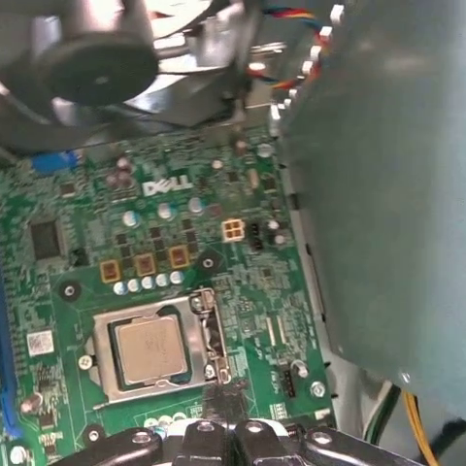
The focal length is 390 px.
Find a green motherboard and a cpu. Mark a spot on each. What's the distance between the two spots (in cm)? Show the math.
Green motherboard: at (131, 252), depth ≈ 20.5 cm
Cpu: at (151, 350), depth ≈ 19.5 cm
Gap across the image ≈ 5.1 cm
Depth gap = 20.5 − 19.5 = 1.0 cm
Straight-line distance = √(gap across the image² + depth gap²) = √(5.1² + 1.0²) = 5.2 cm
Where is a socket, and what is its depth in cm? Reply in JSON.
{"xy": [102, 385], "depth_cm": 19.7}
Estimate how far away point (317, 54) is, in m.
0.154
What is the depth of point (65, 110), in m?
0.147
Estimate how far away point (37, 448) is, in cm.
19.4
